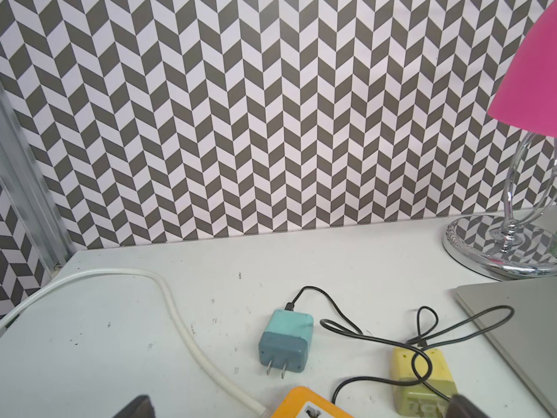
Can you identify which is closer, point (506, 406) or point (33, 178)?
point (506, 406)

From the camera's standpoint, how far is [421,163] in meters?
0.494

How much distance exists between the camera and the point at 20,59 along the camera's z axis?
0.367 m

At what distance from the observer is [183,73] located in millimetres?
398

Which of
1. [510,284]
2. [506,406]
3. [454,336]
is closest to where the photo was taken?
[506,406]

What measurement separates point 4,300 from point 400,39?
0.610 m

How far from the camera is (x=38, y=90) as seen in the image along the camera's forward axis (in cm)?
38.2

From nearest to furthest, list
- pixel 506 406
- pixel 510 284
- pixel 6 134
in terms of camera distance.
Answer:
pixel 506 406
pixel 510 284
pixel 6 134

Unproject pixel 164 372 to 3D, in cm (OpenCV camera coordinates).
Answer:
(-10.1, 13.6, 24.9)

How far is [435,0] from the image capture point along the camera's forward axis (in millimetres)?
407

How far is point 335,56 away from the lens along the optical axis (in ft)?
1.358

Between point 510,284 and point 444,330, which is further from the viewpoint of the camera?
point 510,284

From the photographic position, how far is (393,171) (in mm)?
491

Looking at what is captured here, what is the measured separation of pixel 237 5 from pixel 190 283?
0.325m

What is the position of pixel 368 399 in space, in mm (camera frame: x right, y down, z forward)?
(71, 141, 222)

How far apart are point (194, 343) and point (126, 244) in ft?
0.876

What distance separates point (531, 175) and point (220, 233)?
0.548 meters

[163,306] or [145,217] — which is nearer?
[163,306]

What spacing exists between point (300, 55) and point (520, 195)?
1.475ft

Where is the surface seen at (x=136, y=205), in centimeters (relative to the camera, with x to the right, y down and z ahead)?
(-22.1, -0.3, 45.6)

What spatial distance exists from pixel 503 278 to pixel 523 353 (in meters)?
0.126

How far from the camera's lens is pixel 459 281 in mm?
345

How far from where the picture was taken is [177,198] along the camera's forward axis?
0.460 meters
